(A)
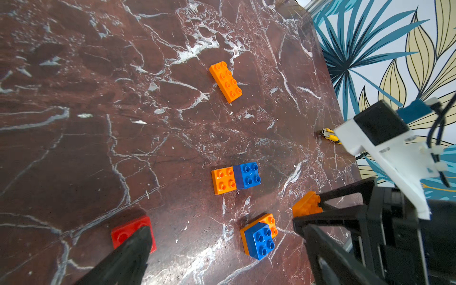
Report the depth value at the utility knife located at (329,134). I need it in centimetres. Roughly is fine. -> I'd estimate 44 cm.
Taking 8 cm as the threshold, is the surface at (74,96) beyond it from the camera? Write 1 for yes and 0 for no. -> 1
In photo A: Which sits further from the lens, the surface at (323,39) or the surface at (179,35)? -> Looks like the surface at (323,39).
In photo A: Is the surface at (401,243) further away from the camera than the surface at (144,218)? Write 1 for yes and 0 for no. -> 0
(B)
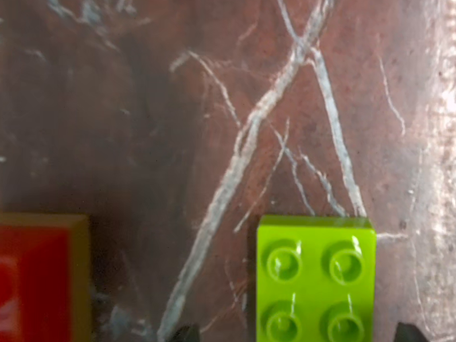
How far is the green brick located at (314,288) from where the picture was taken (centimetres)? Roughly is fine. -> 11 cm from the camera.
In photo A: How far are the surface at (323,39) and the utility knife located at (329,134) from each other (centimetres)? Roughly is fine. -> approx 41 cm
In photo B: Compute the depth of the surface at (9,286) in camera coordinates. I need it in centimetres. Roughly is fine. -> Somewhere near 10 cm.
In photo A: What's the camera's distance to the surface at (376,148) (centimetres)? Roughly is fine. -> 14 cm from the camera.
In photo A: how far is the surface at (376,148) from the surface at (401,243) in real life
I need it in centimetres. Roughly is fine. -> About 7 cm.
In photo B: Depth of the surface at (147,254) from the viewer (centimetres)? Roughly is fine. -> It's 12 cm away.
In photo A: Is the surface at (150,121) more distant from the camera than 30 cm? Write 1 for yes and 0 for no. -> 0
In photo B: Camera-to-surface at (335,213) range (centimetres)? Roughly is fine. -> 11 cm from the camera.
